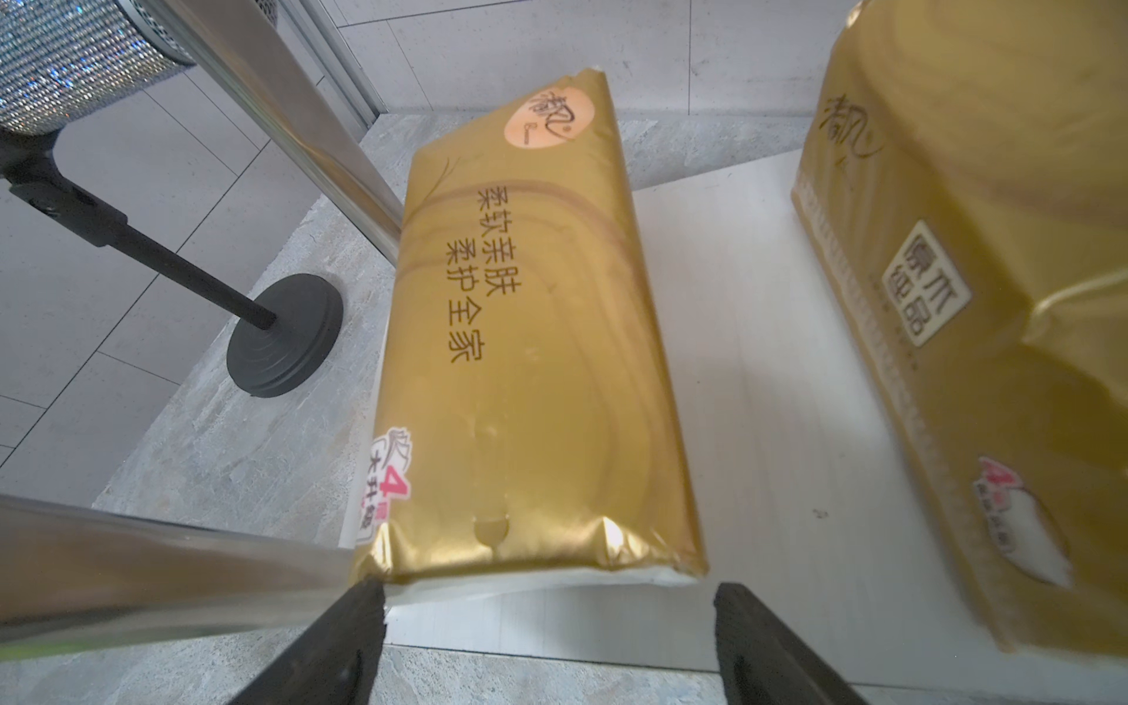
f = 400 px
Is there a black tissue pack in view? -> Nope.
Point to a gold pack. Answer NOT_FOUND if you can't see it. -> [525, 366]
